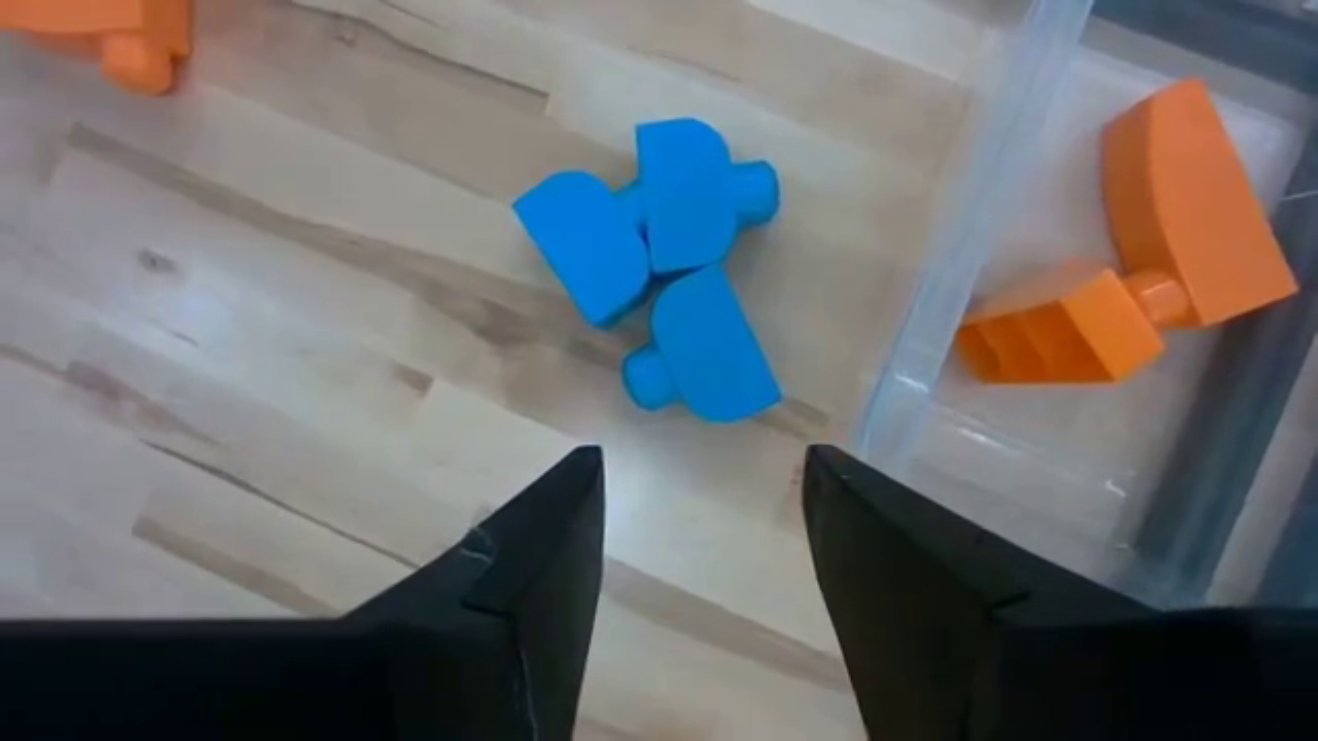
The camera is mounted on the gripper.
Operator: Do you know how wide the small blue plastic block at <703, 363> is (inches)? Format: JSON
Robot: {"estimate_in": 2.2}
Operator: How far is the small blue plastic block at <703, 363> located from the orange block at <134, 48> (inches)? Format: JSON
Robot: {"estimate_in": 11.7}
